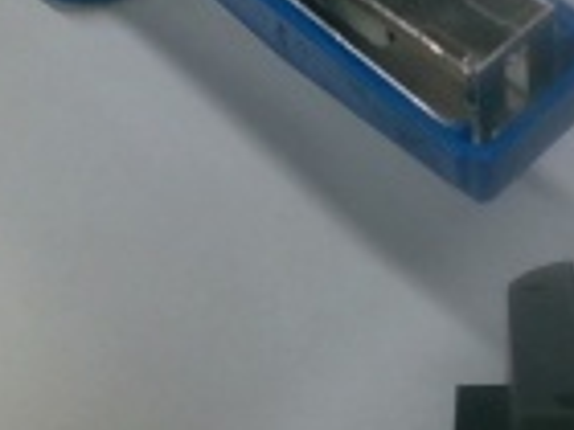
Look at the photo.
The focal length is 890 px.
> What's the distance from my viewpoint to the surface at column 264, row 6? (in inches)
4.9 inches
> What's the distance from my viewpoint to the surface at column 358, row 38? (in inches)
4.5 inches
> What's the distance from my viewpoint to the surface at column 268, row 305? (in inches)
5.1 inches
